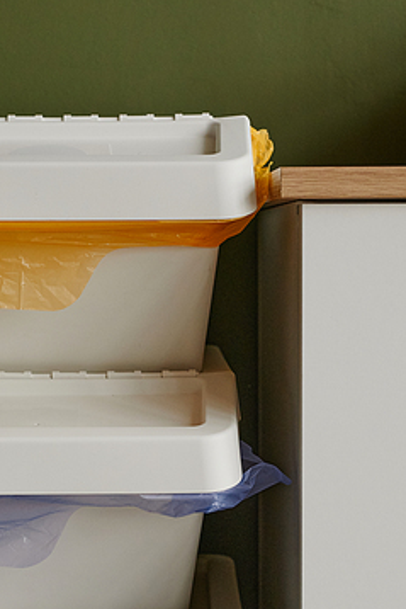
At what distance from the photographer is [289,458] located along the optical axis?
1073mm

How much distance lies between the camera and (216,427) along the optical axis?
1.00 m

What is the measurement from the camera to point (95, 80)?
1417 mm

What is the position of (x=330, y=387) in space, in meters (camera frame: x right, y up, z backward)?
(0.12, -0.08, -0.97)

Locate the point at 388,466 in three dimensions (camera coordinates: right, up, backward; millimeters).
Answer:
(176, -154, -975)

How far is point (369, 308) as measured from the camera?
971mm

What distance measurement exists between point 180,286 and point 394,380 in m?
0.25

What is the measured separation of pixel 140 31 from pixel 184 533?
2.24 feet

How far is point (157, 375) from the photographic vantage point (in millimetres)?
1122

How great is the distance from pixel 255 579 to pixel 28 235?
0.64m

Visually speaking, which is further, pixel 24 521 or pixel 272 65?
pixel 272 65

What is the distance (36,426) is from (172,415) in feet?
0.46

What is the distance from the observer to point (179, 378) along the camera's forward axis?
1.12 meters

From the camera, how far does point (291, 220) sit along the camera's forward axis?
1039 mm

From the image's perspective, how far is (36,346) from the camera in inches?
43.6

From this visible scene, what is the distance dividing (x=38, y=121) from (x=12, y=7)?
1.04 feet

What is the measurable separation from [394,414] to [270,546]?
39 centimetres

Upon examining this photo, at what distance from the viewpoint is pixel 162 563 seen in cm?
110

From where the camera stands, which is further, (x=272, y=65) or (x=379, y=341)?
(x=272, y=65)

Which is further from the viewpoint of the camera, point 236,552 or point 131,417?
point 236,552

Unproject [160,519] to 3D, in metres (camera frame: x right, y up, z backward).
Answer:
(-0.05, -0.23, -1.08)
